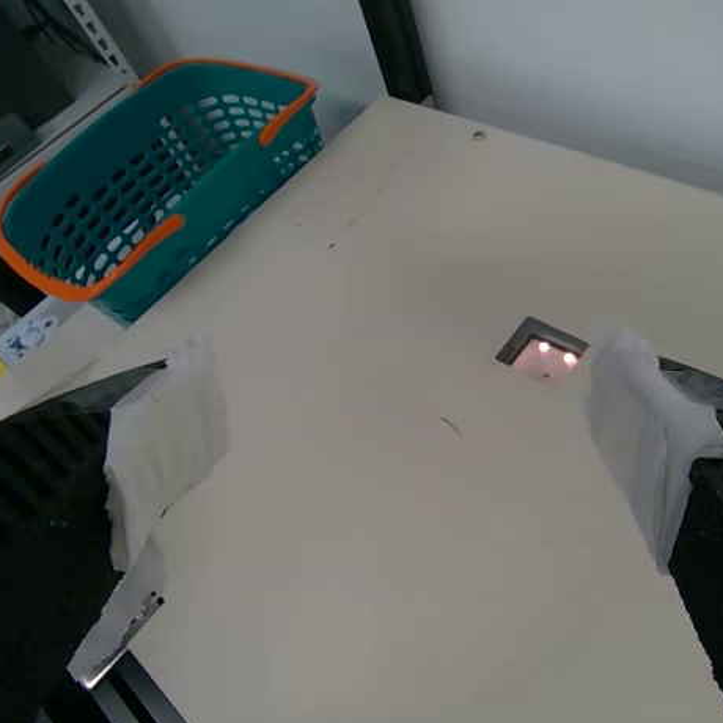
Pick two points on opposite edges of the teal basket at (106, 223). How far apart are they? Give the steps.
Actual size ≈ 38.6 cm
Edge pixels: (37, 287), (273, 71)
Apparent size = √((273 - 37)² + (287 - 71)²) = 320 px
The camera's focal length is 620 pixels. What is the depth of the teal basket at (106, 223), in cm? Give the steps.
Distance = focal length · actual size / apparent size = 620 · 38.6 / 320 = 74.8 cm
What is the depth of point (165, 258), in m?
0.649
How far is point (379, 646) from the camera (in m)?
0.429
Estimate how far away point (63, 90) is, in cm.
110.8
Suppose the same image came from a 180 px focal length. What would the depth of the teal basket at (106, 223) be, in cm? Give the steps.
Distance = focal length · actual size / apparent size = 180 · 38.6 / 320 = 21.7 cm
